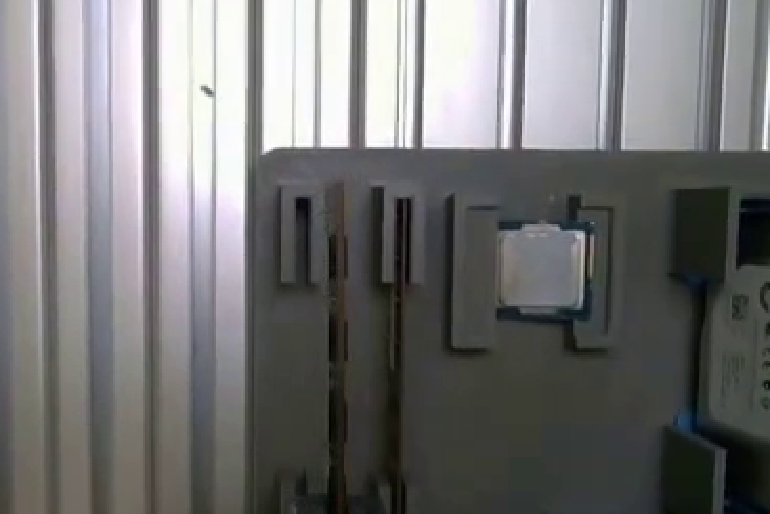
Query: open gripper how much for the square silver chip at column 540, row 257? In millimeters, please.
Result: Around 33 mm, I'd say.
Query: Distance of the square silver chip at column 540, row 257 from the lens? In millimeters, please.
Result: Somewhere near 308 mm.
